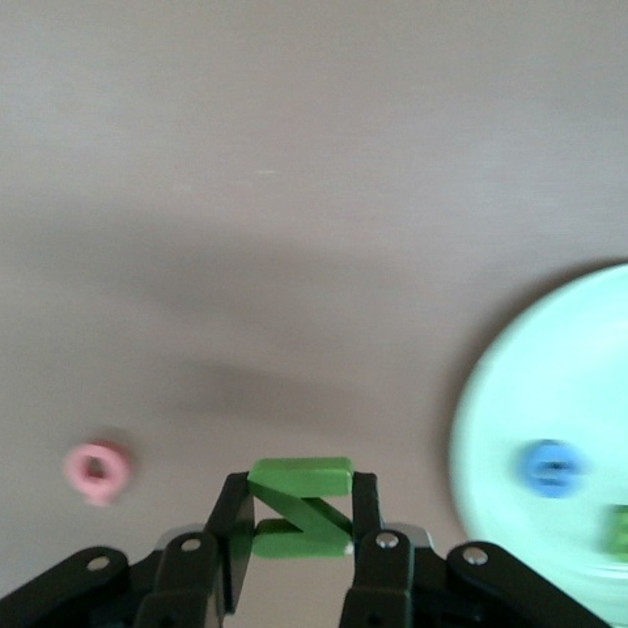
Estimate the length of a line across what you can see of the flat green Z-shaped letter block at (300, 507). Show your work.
Physical span ~ 3.0 cm
Endpoints: (299, 458), (301, 557)
Span in the image = sqrt((301 - 299)**2 + (557 - 458)**2) = 99 px
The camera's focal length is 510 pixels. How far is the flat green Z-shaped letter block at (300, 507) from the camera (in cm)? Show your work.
Depth = focal length * physical span / span in the image = 510 * 3.0 / 99 = 15.5 cm
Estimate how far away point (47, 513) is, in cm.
30.7
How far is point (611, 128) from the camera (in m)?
0.251
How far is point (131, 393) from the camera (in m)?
0.290
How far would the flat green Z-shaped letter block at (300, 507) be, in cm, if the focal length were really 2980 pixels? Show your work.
Depth = focal length * physical span / span in the image = 2980 * 3.0 / 99 = 90.3 cm
